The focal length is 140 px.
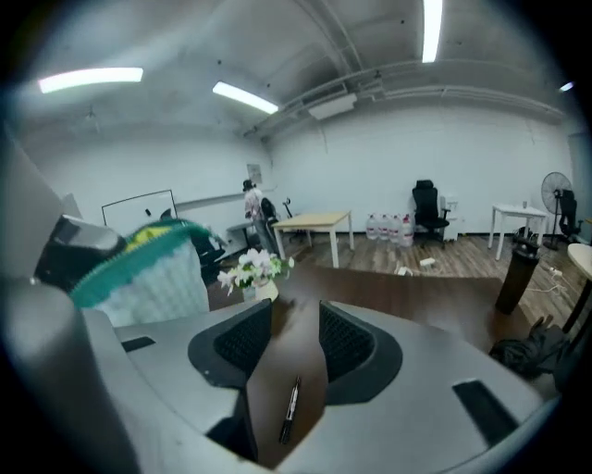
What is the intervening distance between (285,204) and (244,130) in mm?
2287

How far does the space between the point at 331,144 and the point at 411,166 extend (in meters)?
1.772

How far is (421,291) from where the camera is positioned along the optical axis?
36.4 cm

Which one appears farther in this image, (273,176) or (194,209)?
(273,176)

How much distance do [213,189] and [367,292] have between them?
3.279 meters

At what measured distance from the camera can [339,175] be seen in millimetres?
2990

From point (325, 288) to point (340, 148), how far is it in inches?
127.55

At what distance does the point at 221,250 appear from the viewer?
2.271 meters

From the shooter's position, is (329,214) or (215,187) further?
(215,187)

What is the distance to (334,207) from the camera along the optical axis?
3.320 m

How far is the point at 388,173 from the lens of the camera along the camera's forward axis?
239.1cm

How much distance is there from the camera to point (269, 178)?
156.66 inches

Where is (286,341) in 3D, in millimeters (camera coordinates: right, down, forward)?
(-26, 287, 321)

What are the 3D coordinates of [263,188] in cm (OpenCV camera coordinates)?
(-93.3, -131.0, 382.1)

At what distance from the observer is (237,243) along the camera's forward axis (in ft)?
10.845

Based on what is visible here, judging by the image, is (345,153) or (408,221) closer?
(408,221)

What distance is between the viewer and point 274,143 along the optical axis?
3691mm

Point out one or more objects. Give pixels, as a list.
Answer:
- unpacked pen (291, 407)
